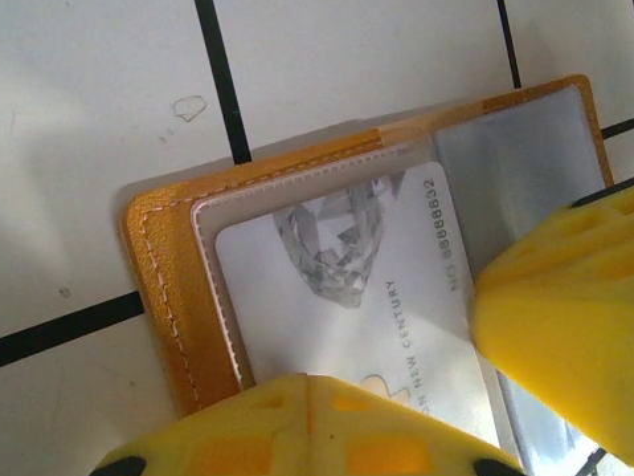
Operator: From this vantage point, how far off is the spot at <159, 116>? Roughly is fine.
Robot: Depth: 9 cm.
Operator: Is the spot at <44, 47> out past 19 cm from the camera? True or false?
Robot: False.
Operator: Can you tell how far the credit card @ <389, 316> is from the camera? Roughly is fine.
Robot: 11 cm or so.
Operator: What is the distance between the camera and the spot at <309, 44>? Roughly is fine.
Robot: Around 11 cm.
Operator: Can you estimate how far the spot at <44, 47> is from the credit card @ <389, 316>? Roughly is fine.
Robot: Estimated: 8 cm.
